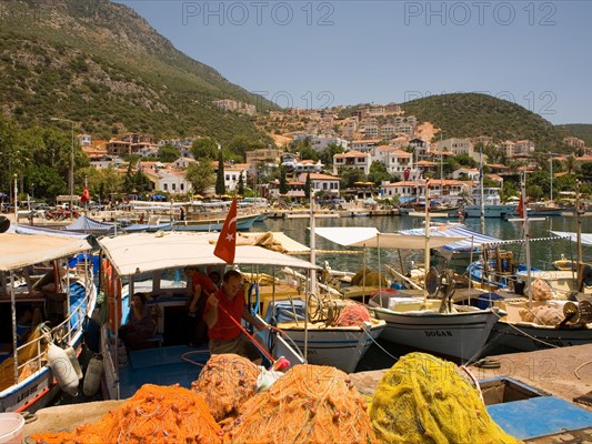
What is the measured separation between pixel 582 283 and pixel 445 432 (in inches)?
582

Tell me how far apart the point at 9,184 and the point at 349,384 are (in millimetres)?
71860

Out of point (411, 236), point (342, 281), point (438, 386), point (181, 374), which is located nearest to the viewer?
point (438, 386)

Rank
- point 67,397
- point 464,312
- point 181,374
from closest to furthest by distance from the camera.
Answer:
point 181,374 → point 67,397 → point 464,312

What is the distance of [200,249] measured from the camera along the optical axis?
791cm

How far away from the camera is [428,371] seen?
14.0 ft

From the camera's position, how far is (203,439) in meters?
3.80

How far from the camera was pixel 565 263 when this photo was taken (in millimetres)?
25273

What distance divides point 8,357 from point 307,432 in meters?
7.68

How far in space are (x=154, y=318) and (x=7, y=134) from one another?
251ft

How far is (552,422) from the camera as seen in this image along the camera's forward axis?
567 centimetres

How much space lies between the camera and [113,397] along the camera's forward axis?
7.25 meters

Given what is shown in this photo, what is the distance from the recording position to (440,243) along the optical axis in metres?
16.1

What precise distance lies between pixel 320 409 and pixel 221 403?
132cm

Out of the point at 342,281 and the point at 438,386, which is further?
the point at 342,281

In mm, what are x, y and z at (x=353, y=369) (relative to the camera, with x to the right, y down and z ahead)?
(1346, 3431, 11865)

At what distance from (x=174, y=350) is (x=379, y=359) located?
7.28 metres

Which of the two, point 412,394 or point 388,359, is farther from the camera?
point 388,359

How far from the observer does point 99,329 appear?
11986 mm

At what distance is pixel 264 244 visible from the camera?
1378 cm

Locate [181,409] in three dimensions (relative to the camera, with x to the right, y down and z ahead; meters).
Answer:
(-0.89, 1.45, 3.94)

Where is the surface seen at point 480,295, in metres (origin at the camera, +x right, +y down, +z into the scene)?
(5.94, 2.38, 16.43)

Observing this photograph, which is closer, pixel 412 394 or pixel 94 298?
pixel 412 394
